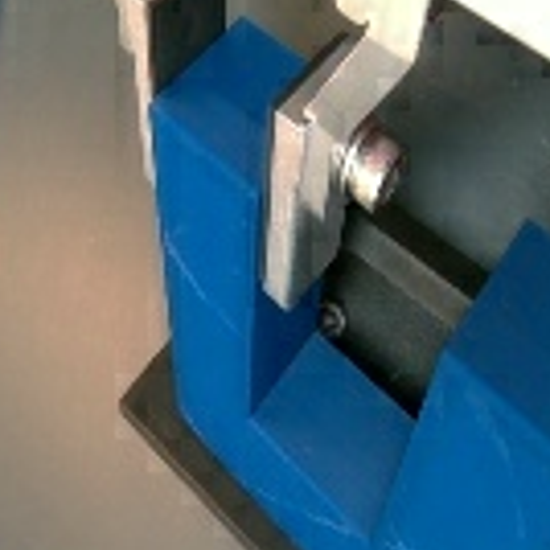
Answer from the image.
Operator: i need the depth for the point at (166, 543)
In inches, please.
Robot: 10.0
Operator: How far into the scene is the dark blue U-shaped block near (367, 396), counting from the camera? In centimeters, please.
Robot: 18.1
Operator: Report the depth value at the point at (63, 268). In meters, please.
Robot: 0.271
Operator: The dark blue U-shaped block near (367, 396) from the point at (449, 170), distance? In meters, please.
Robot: 0.059
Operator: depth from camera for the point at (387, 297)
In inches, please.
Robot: 8.0
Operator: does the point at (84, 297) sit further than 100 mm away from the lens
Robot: Yep.
